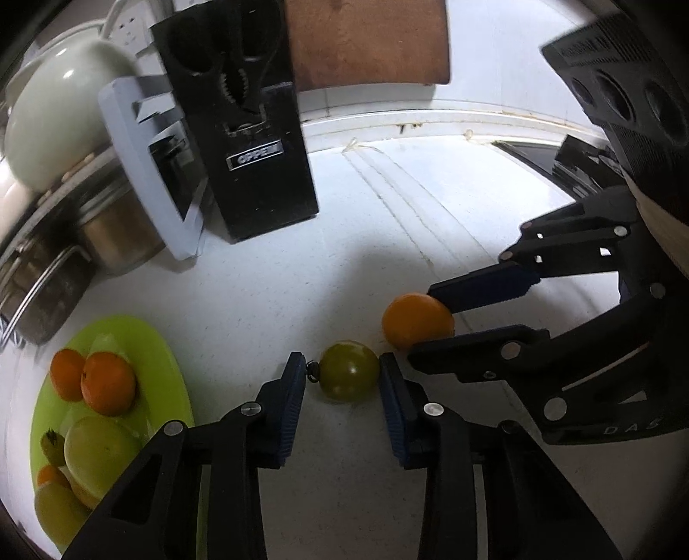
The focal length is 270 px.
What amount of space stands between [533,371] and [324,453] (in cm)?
9.2

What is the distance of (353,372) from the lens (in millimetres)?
105

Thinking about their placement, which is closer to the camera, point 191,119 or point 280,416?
point 280,416

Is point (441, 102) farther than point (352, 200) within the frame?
Yes

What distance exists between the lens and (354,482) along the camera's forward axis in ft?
0.31

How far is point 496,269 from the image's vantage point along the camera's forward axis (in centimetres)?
10.5

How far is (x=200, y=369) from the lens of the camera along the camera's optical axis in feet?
0.45

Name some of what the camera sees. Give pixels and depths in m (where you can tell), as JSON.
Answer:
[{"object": "pale ceramic kettle", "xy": [56, 125]}, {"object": "white speckled countertop", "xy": [301, 280], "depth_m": 0.176}, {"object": "dull green round fruit", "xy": [349, 371], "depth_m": 0.105}, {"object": "lime-green oval plastic plate", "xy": [170, 379], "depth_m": 0.115}]

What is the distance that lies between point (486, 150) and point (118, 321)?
48.3cm

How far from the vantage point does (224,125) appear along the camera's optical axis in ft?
0.49

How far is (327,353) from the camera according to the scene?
0.368 ft

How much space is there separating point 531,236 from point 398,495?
137 mm

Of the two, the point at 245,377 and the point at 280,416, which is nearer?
the point at 280,416

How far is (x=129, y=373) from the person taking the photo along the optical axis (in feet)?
0.38

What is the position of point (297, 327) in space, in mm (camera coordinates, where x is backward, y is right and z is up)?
(-152, -25, -20)

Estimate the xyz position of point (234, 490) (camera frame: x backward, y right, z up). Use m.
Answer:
(-0.045, -0.025, -0.046)

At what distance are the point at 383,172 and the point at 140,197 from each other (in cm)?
23.9

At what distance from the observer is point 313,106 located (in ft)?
0.99
